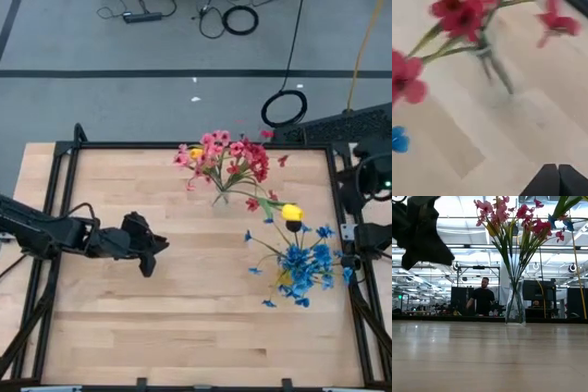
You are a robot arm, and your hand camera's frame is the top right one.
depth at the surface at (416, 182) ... 47.1 centimetres.
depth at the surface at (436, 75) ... 55.5 centimetres.
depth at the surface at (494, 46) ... 55.9 centimetres.
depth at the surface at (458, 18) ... 22.2 centimetres.
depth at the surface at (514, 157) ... 45.3 centimetres.
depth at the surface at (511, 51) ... 54.5 centimetres.
